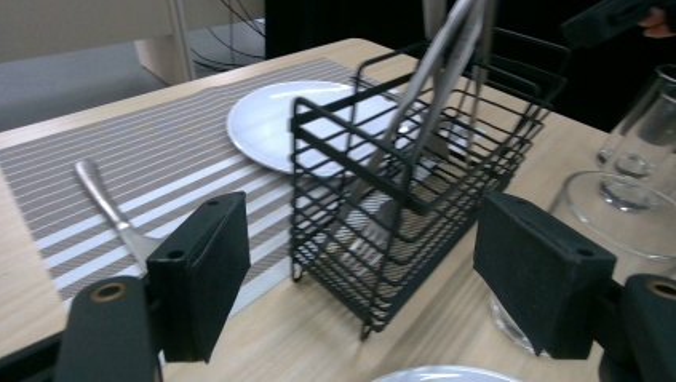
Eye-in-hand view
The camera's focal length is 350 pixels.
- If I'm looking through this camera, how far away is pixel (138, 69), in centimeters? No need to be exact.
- 196 centimeters
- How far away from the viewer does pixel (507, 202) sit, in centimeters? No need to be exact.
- 9 centimeters
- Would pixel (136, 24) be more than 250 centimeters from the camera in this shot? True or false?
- false
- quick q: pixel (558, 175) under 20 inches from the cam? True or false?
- true
